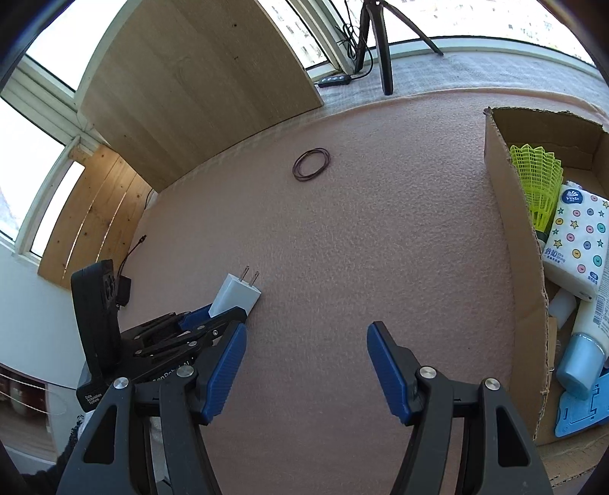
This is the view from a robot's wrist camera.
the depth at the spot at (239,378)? 0.216 metres
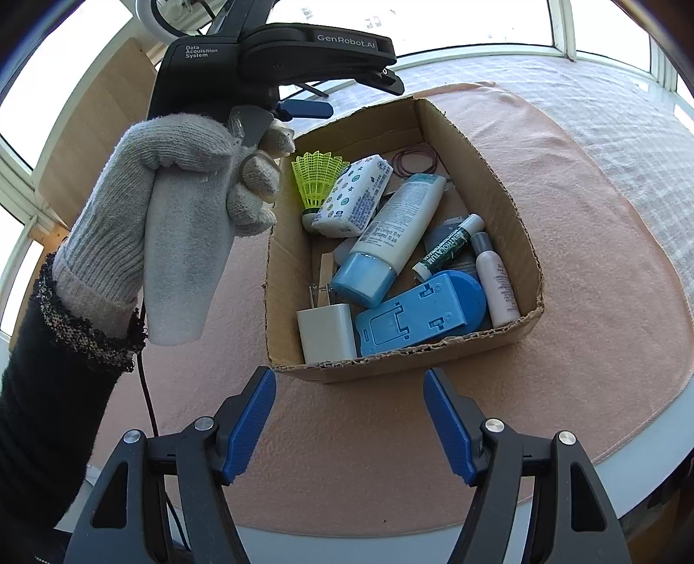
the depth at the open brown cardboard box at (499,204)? 0.155 metres
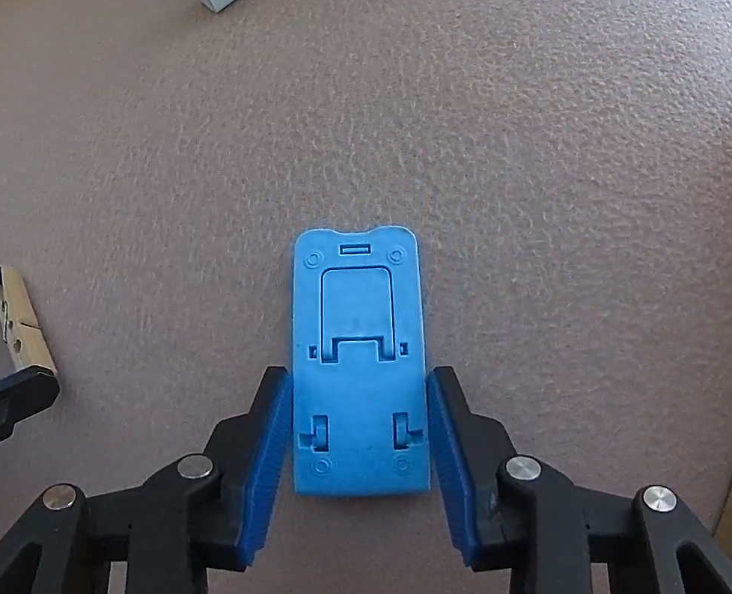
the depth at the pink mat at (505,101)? 0.146 metres
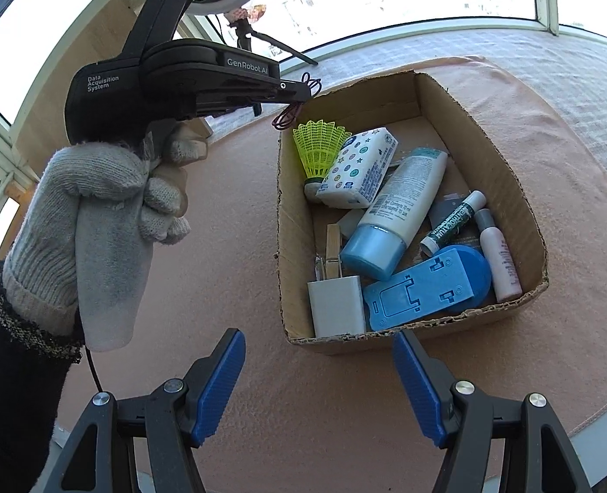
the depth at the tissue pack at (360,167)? 0.207 metres
